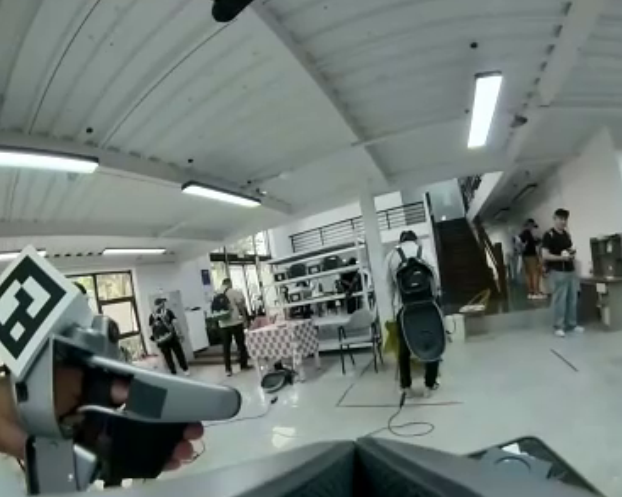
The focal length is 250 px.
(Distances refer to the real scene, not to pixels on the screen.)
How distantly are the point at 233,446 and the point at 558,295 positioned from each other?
13.418ft

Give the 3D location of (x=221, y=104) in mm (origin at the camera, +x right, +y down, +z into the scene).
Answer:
(-800, -1281, 2218)

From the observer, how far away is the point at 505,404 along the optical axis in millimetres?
1351

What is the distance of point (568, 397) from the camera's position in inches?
43.52

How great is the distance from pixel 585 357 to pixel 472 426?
168.1 centimetres

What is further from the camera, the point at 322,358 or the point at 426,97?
the point at 322,358

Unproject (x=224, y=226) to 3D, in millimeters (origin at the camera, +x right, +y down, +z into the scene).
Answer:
(-1818, -496, 5510)

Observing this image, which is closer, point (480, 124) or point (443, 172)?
point (480, 124)

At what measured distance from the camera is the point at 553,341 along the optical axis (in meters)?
2.133

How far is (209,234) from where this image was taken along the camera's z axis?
18.306 feet

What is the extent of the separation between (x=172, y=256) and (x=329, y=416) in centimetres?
589.2

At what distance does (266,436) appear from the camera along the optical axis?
1807mm

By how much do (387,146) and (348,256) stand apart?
74.14 inches

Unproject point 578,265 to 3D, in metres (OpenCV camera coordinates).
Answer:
(4.236, -0.001, 2.843)

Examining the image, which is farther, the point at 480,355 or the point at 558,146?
the point at 558,146

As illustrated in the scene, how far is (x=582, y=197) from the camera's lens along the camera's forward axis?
272.6 centimetres

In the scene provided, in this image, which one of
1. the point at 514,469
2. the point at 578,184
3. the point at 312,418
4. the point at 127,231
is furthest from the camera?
the point at 127,231

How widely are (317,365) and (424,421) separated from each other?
214.3 cm

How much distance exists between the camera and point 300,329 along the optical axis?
3.314 m

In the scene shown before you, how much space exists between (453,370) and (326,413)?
4.760 feet

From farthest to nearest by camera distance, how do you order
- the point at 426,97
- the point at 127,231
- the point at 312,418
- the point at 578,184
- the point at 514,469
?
the point at 127,231 > the point at 578,184 > the point at 426,97 > the point at 312,418 > the point at 514,469

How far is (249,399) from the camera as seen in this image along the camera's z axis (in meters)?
2.738

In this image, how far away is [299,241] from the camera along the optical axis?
6.163 m
